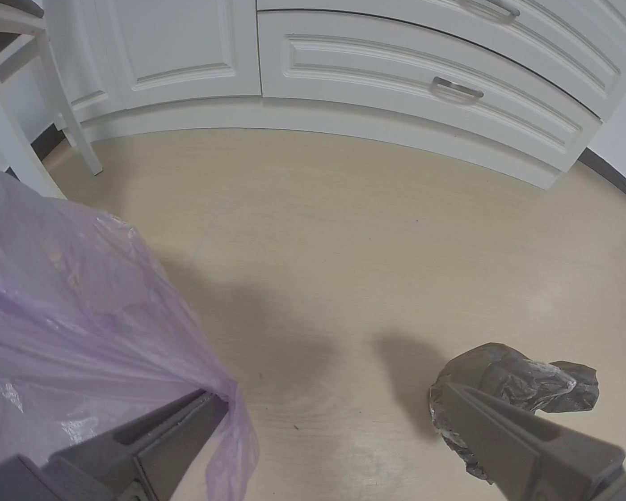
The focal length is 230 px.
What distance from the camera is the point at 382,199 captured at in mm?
394

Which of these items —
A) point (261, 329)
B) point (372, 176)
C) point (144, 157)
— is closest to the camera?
point (261, 329)

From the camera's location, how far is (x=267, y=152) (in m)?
0.475

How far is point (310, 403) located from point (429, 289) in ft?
0.695

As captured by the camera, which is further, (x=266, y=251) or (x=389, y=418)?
(x=266, y=251)

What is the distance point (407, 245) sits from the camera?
33.6 centimetres

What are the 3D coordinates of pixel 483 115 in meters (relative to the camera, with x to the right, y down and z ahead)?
(0.361, -0.306, 0.390)

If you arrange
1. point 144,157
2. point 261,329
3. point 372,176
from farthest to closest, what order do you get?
point 144,157 → point 372,176 → point 261,329

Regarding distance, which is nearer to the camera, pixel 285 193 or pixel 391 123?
pixel 285 193

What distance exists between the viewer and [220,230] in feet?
1.140

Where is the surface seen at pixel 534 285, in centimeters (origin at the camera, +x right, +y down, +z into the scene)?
(38.5, 5.2, 29.6)

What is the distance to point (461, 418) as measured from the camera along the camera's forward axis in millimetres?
64

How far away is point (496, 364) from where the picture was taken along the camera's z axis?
0.309 feet

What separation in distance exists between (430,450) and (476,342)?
0.150 meters

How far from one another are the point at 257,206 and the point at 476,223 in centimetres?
39.7

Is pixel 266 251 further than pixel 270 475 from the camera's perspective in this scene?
Yes

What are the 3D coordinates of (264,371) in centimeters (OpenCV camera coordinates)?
(-5.5, 13.0, 23.0)

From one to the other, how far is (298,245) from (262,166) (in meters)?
0.210

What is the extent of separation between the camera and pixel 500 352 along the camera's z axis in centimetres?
10.2

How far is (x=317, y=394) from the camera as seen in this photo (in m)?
0.216

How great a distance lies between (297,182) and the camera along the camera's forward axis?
1.364 feet

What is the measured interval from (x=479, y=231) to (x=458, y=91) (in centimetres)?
29.4

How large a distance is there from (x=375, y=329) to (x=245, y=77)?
54.2 cm
